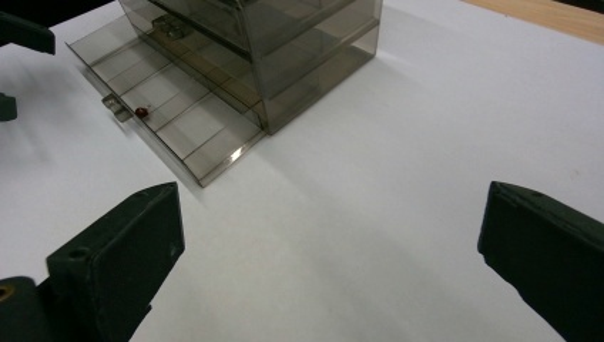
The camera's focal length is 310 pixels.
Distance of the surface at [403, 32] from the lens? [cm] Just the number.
31.2
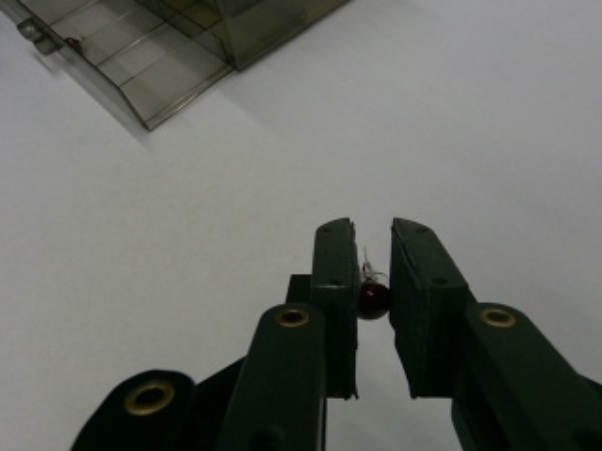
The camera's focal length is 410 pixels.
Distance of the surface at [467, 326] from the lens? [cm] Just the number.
6.7
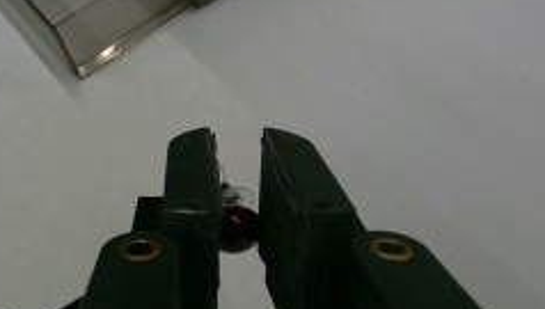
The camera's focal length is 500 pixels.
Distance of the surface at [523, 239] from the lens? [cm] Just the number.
18.5
